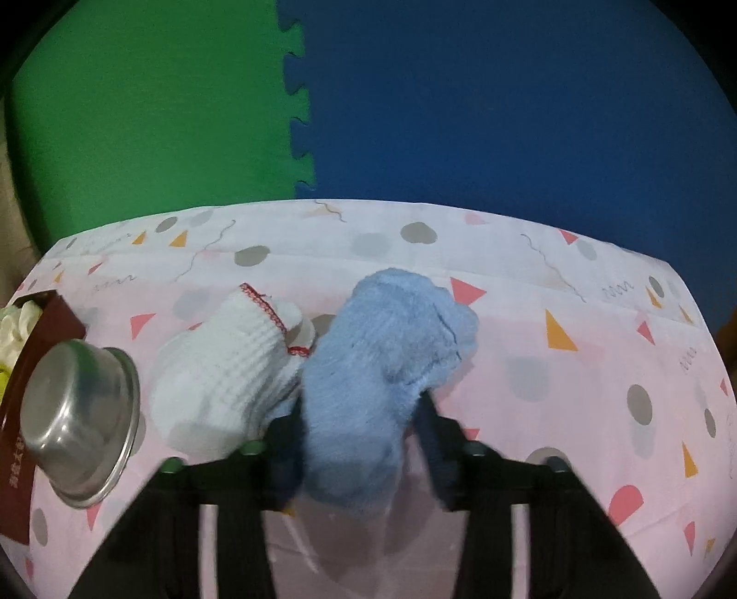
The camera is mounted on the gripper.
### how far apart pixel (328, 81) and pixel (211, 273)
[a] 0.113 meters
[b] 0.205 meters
[b]

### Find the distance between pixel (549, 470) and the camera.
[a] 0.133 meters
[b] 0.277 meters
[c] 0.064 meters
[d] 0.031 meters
[c]

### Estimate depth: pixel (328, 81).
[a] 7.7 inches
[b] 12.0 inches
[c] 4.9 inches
[a]

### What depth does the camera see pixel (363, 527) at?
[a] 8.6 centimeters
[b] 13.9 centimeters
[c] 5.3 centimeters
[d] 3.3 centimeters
[a]

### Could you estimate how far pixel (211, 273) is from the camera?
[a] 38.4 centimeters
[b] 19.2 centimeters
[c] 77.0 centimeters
[b]

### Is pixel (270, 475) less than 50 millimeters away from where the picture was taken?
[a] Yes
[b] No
[b]

